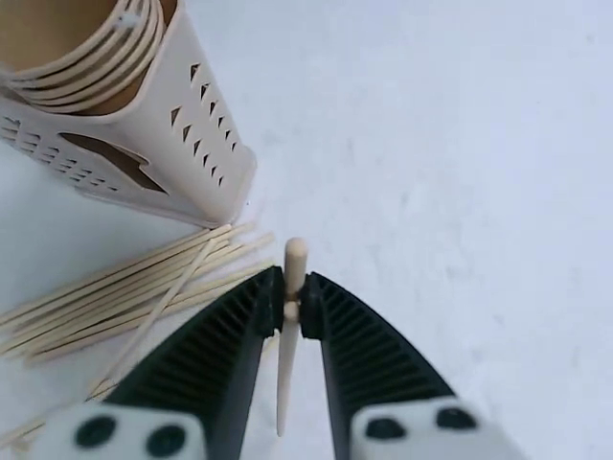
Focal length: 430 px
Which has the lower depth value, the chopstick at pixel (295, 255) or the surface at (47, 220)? chopstick at pixel (295, 255)
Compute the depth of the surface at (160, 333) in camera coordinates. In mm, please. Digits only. 311
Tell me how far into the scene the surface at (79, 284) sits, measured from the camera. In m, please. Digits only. 0.328
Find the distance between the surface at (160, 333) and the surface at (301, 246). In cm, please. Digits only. 21.8
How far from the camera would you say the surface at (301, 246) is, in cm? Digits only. 13.4
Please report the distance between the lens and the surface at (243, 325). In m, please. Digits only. 0.110
